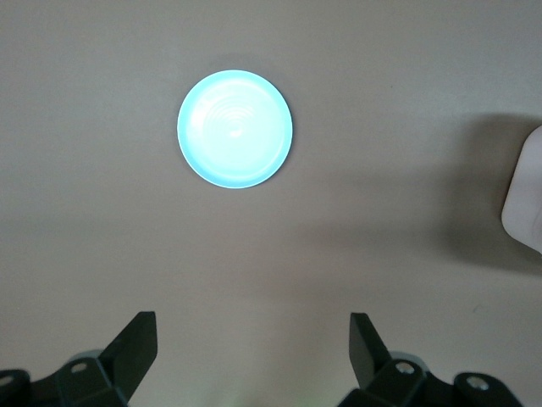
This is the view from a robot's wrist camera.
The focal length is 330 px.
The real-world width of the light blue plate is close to 7.4 inches.
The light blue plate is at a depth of 21.3 inches.
